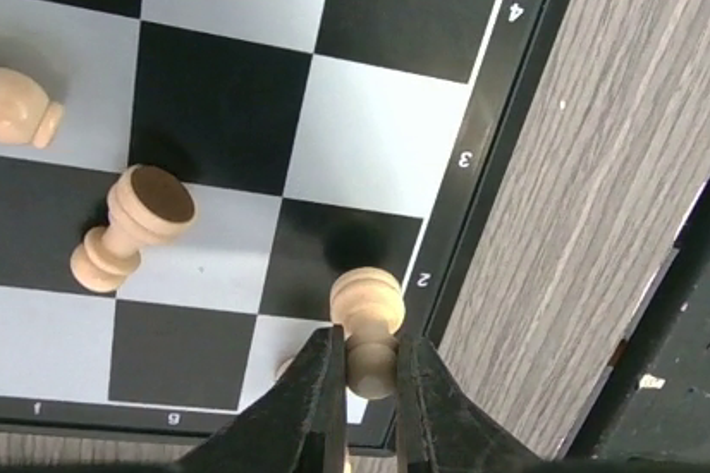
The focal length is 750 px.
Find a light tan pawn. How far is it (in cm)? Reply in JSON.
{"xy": [150, 200], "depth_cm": 14.0}
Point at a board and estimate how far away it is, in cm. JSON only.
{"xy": [270, 11], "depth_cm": 13.5}
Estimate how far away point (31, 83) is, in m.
0.129
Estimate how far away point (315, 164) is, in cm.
15.4
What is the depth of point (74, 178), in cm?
14.8
